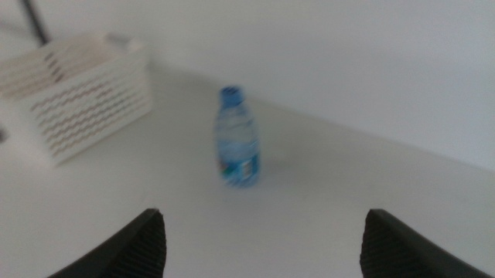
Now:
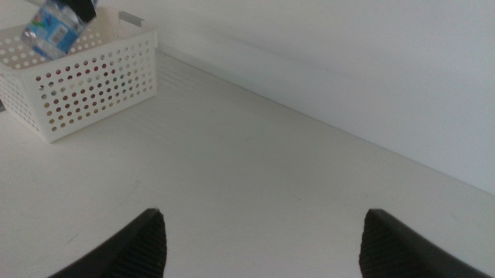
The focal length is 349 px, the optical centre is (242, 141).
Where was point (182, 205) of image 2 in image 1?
[187, 215]
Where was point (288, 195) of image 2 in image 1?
[290, 193]
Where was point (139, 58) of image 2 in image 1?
[131, 76]
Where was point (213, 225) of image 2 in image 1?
[219, 230]
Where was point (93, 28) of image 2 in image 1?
[83, 53]
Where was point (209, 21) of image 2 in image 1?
[196, 32]
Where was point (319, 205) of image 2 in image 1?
[322, 199]
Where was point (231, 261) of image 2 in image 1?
[240, 264]
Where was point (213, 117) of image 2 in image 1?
[209, 126]
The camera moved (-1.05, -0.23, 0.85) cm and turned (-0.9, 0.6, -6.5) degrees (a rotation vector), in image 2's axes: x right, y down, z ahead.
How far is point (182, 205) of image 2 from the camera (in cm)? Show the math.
In image 1: (187, 215)
Lens distortion: small
Corrected for the turn = (187, 215) rotated by (0.9, -0.6, 6.5) degrees = (176, 203)
Shift in x = 176 - 182 = -6 px, too small to triangulate
Estimated depth ≈ 50.0 cm
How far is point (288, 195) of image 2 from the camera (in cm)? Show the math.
In image 1: (290, 193)
Lens distortion: small
Corrected for the turn = (290, 193) rotated by (0.9, -0.6, 6.5) degrees = (280, 192)
Shift in x = 280 - 288 = -8 px, too small to triangulate
Estimated depth ≈ 52.8 cm
